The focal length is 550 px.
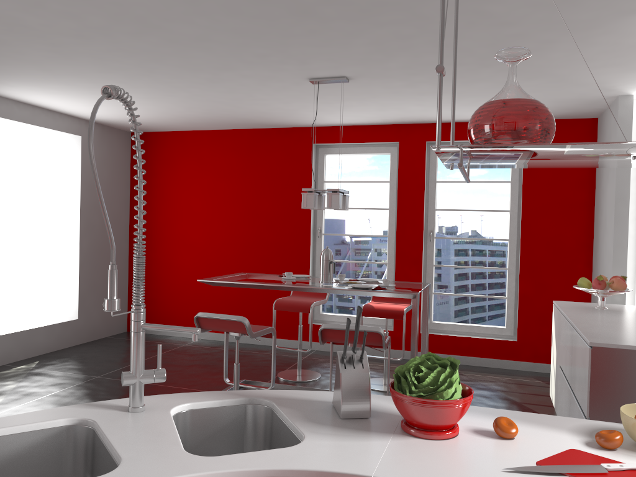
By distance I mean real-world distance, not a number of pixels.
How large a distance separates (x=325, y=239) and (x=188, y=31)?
11.5ft

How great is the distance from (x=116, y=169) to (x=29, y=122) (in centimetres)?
141

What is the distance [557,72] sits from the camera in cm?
400

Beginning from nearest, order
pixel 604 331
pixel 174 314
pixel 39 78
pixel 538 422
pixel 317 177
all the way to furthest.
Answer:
pixel 538 422 < pixel 604 331 < pixel 39 78 < pixel 317 177 < pixel 174 314

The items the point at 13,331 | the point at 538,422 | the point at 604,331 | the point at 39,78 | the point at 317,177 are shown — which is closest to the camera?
the point at 538,422

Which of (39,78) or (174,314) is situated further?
(174,314)

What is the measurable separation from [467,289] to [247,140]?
3104 millimetres

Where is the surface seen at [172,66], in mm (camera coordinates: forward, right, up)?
(4111, -1087, 1282)

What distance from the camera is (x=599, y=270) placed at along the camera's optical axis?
5195 mm

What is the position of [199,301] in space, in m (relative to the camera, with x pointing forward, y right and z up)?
(6.88, -1.48, -0.79)

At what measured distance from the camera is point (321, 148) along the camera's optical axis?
6491 millimetres

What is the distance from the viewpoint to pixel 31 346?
572 centimetres

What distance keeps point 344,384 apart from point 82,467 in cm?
77

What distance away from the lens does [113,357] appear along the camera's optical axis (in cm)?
582

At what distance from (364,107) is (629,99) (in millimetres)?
2264

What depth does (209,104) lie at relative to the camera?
17.5ft

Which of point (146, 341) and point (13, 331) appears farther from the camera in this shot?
point (146, 341)

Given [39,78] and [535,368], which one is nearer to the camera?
[39,78]

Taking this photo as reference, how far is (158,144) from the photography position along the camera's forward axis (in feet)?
23.1

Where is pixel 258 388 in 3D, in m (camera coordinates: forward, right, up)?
(3.87, -0.42, -1.05)

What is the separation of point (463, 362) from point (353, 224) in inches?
76.4

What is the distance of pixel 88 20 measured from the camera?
3.20 metres

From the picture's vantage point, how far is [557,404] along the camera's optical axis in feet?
13.3
